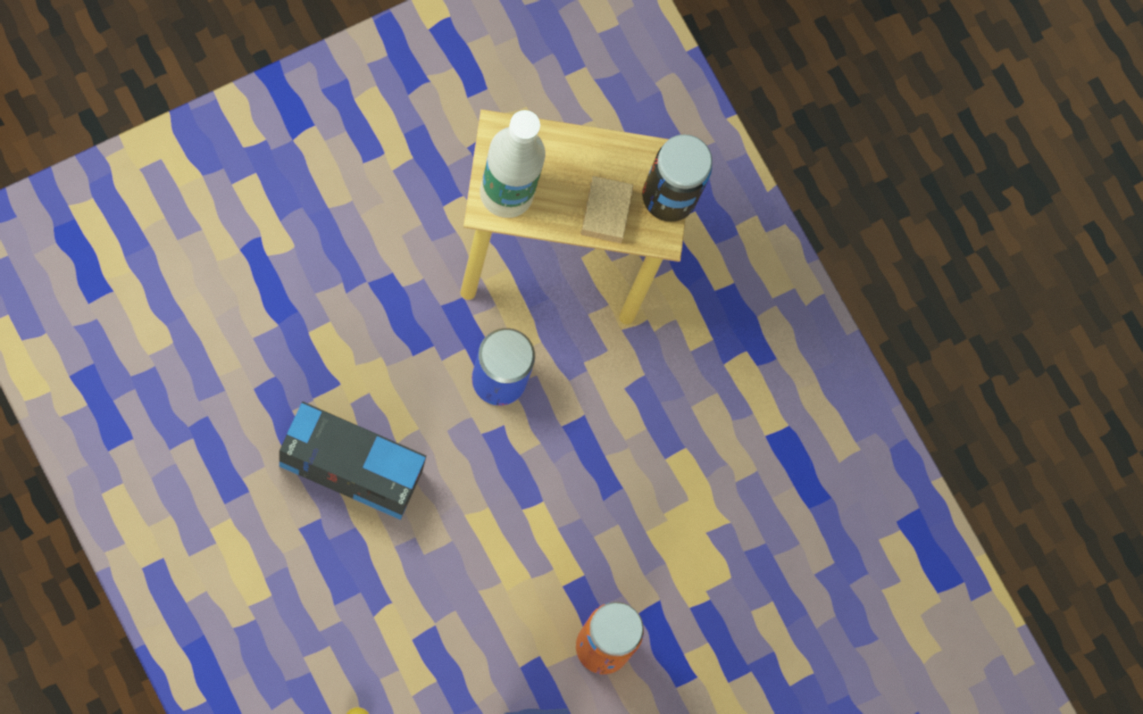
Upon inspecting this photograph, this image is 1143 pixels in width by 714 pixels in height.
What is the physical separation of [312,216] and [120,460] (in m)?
0.38

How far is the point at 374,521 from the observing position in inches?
134.98

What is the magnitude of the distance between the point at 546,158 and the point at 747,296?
1.373ft

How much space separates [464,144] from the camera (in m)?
3.56

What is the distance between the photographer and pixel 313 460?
3.35 metres

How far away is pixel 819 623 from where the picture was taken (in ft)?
11.33

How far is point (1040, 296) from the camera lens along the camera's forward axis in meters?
4.37

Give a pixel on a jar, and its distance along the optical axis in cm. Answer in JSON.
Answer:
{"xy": [609, 637], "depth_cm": 327.7}

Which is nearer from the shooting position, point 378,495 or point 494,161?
point 494,161

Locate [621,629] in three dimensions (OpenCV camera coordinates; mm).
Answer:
(57, 307, 3280)

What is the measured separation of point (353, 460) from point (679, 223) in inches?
18.62

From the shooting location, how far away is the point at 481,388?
3.43m

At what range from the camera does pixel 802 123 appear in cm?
439.5

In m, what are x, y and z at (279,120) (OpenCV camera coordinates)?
(-0.354, -0.287, 3.538)

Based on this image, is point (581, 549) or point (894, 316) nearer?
point (581, 549)

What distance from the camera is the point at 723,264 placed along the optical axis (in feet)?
11.65

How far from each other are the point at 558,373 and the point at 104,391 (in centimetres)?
53.9

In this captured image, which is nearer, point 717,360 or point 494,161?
point 494,161
